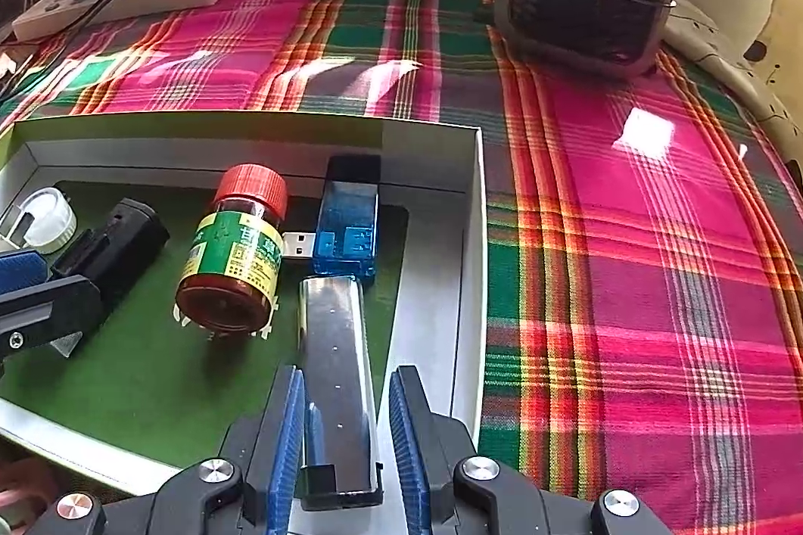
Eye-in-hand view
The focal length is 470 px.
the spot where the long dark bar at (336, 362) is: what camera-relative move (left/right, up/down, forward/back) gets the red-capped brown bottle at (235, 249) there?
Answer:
right by 3.2 cm, down by 3.5 cm and back by 0.4 cm
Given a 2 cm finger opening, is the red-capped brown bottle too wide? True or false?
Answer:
true
